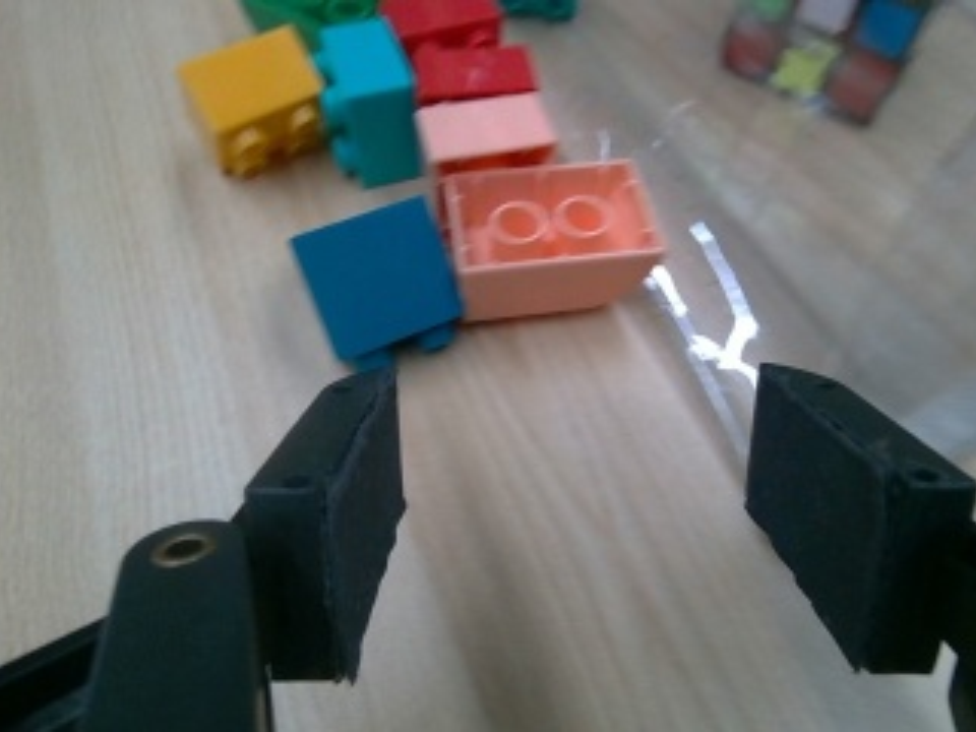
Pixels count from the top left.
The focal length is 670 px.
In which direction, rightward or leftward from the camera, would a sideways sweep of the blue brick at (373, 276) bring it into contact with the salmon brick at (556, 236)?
rightward
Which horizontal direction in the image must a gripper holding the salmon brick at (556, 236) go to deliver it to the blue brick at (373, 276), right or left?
left
